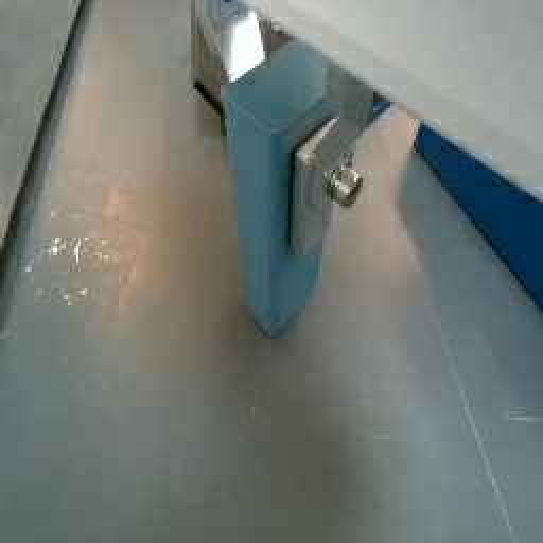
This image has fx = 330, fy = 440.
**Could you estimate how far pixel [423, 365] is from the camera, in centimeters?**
17.3 cm

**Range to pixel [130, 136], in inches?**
10.0 in

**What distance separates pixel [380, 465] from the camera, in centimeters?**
15.2 cm

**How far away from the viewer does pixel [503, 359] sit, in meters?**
0.174 m

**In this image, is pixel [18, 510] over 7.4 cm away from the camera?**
yes

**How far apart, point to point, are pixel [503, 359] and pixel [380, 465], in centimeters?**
8.3 cm

